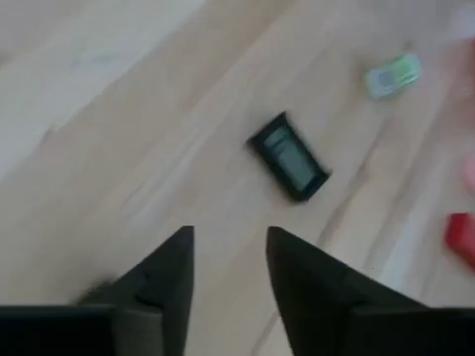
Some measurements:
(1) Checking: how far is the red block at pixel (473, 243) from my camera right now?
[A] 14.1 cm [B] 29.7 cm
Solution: [B]
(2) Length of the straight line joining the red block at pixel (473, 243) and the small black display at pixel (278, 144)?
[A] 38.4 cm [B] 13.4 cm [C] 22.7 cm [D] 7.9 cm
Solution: [C]
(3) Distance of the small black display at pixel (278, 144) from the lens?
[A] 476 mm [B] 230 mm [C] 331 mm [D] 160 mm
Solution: [B]
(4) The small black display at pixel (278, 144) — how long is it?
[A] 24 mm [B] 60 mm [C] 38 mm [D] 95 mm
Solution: [B]
